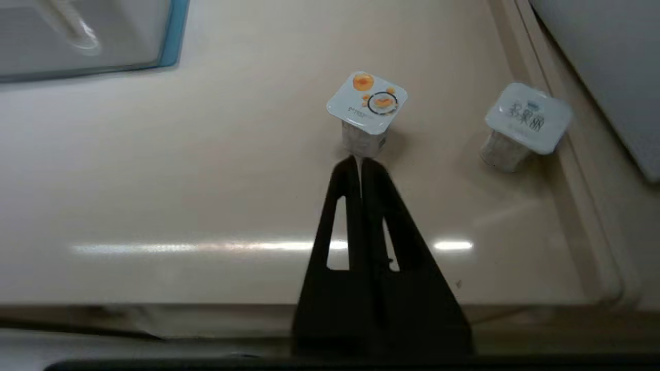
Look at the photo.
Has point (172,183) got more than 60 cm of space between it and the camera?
No
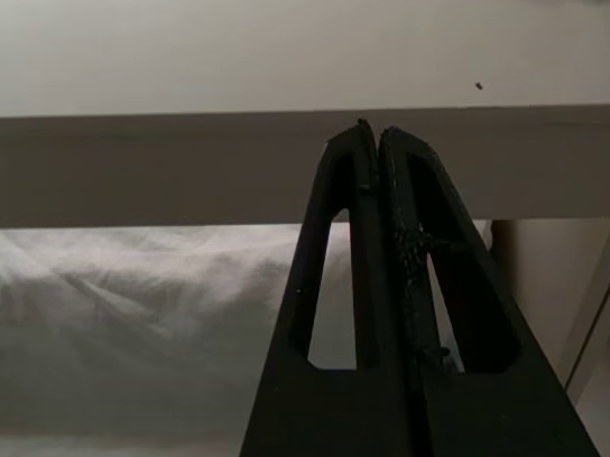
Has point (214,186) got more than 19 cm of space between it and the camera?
Yes
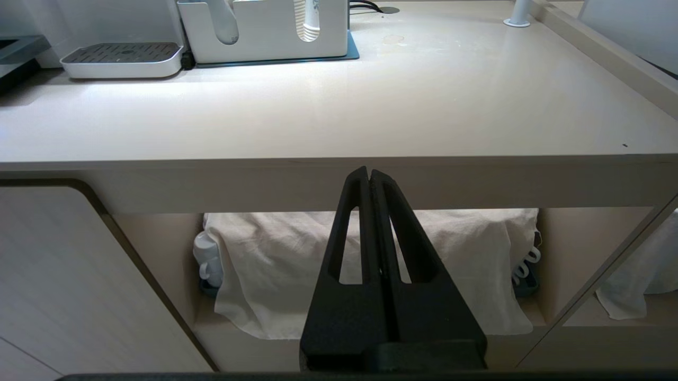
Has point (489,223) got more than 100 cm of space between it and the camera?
No
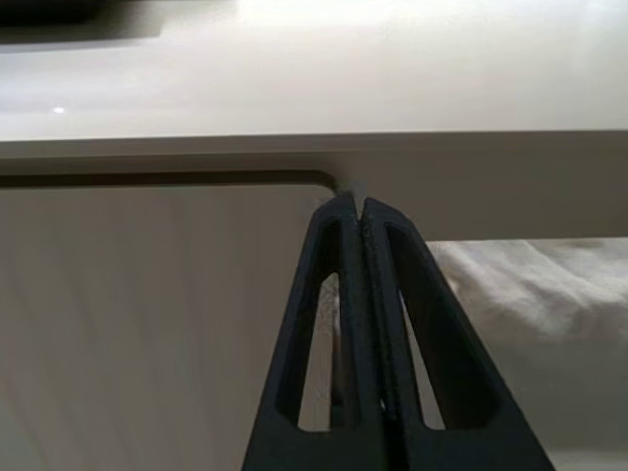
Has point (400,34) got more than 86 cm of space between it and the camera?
No
